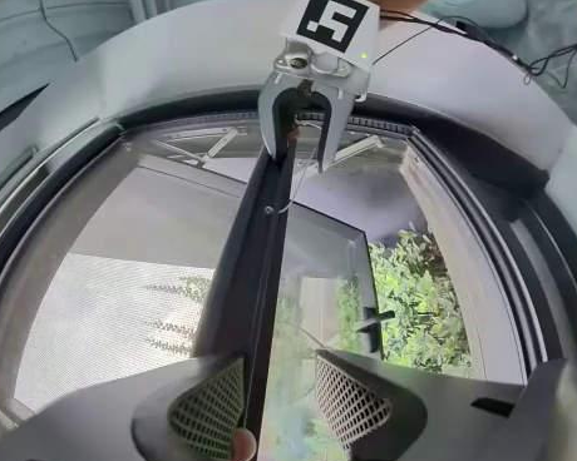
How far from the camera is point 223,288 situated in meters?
0.12

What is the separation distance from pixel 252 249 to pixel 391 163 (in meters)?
0.51

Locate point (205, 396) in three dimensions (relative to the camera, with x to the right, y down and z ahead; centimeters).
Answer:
(-3.4, 6.6, 5.6)

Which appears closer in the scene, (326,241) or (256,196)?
(256,196)

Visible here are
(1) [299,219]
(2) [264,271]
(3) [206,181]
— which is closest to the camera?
(2) [264,271]

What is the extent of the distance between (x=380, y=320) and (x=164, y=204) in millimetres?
583

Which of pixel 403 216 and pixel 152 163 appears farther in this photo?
pixel 403 216

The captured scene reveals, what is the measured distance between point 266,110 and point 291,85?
4.2 cm

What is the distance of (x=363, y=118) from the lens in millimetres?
383

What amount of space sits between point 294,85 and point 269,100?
0.03 m

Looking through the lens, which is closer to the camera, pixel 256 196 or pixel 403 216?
pixel 256 196

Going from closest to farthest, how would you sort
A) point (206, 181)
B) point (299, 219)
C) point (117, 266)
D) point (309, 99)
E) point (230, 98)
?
point (309, 99) → point (117, 266) → point (230, 98) → point (206, 181) → point (299, 219)

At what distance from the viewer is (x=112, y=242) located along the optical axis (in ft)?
1.01

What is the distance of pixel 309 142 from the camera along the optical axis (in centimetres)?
45.5

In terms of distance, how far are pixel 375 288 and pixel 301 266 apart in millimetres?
229

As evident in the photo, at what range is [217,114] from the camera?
38.9 cm

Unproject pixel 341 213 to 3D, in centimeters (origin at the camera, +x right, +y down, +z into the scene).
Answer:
(18.8, -6.2, 66.7)

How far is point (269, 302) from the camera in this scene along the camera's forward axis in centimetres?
11.9

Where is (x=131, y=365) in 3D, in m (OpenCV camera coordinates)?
(-0.255, 0.207, 0.204)

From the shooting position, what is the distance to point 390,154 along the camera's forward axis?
0.46m

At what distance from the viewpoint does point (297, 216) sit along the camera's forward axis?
584mm

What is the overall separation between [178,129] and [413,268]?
768 mm

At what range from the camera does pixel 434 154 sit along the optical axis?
0.34 m
